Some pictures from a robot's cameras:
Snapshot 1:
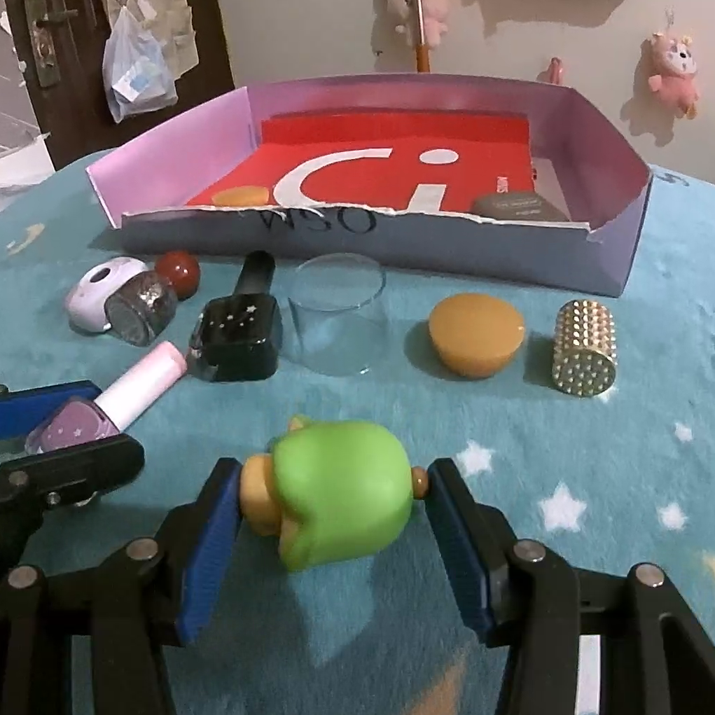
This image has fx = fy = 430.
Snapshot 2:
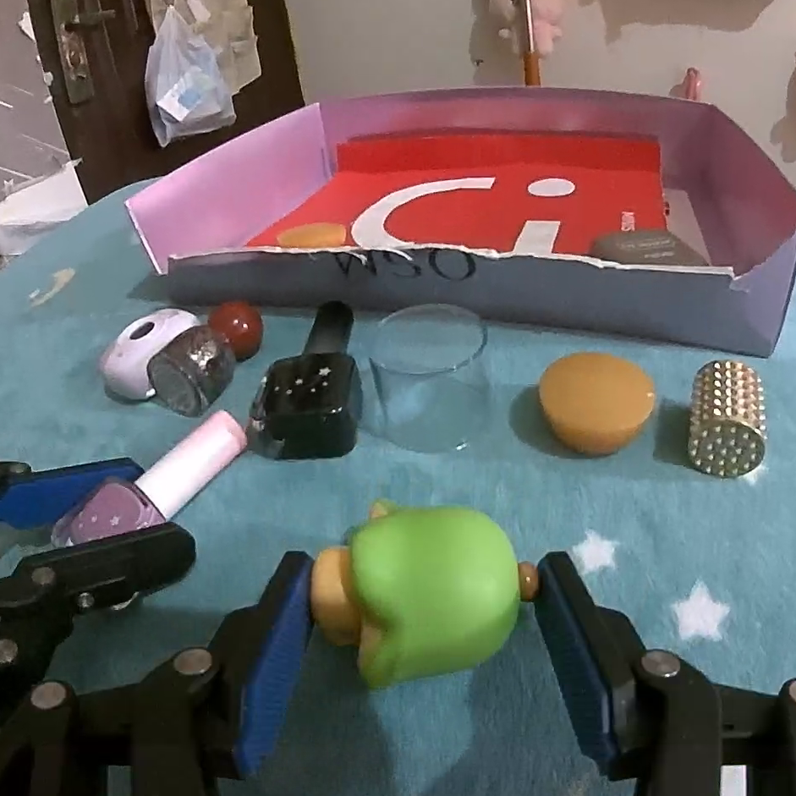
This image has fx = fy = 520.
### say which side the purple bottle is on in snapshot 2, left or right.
left

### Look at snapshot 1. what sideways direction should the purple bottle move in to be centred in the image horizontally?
right

